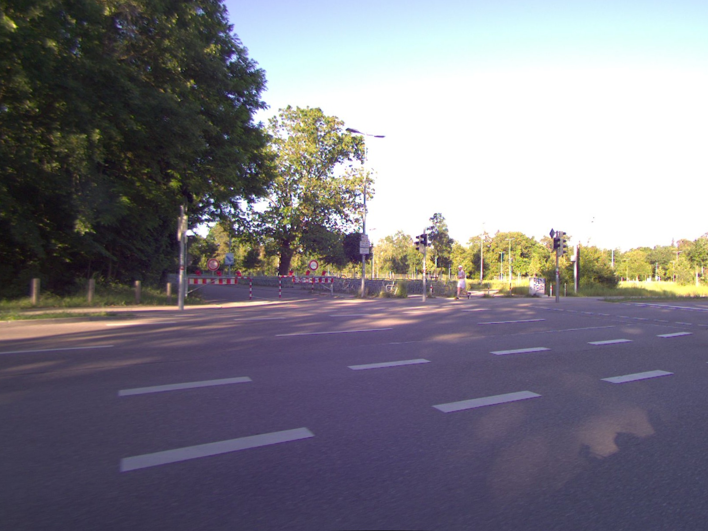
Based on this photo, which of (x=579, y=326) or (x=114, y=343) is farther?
(x=579, y=326)

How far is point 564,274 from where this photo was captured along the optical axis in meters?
35.2

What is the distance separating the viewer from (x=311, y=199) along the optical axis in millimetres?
57921

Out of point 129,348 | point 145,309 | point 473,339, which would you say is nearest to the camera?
point 129,348

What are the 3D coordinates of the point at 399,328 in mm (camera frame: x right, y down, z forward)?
(1107, 1448, 10403)

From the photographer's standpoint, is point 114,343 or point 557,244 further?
point 557,244

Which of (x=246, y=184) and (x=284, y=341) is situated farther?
(x=246, y=184)

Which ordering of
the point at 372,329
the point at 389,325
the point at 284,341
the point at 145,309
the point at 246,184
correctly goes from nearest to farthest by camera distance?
1. the point at 284,341
2. the point at 372,329
3. the point at 389,325
4. the point at 145,309
5. the point at 246,184

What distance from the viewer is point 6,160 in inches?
612

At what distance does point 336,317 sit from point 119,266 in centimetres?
1340

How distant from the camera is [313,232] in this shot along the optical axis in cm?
6011

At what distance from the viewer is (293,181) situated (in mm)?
68390

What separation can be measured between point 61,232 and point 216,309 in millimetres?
8157

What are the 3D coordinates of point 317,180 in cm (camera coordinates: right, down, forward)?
(-508, -1149, 6188)

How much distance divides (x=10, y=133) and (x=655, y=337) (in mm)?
17878

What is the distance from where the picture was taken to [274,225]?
6472 centimetres

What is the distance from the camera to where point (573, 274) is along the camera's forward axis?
32147 mm

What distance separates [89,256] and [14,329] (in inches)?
529

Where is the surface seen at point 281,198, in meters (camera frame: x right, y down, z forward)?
(-11.35, -10.19, 69.63)

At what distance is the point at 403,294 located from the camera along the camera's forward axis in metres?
24.2

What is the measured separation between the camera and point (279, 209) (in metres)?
60.8

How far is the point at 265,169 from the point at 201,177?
24.5 ft

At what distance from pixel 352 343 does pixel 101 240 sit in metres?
14.8
